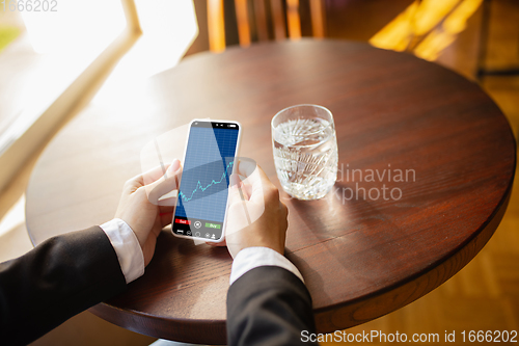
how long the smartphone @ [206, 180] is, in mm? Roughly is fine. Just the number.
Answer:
136
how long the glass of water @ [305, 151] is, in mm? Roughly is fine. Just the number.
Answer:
110
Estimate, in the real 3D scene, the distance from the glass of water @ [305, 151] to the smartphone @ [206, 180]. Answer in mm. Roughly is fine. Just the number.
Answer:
118
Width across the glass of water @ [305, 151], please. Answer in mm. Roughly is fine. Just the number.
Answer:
73
